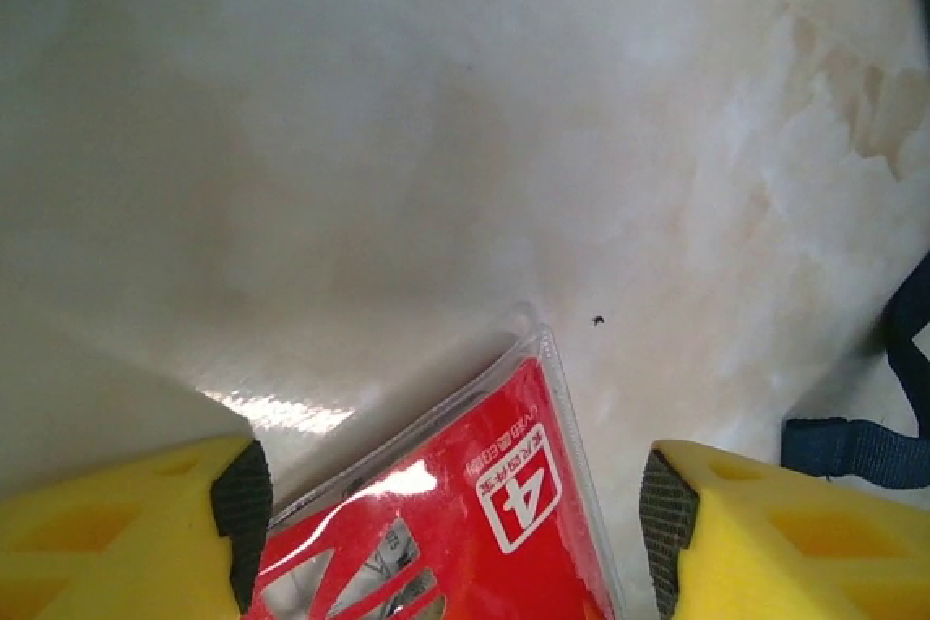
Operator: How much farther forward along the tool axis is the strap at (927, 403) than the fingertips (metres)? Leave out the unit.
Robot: 0.074
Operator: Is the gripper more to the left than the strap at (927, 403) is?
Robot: yes
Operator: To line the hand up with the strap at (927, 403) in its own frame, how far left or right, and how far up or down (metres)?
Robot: 0.137 to the right / 0.052 down
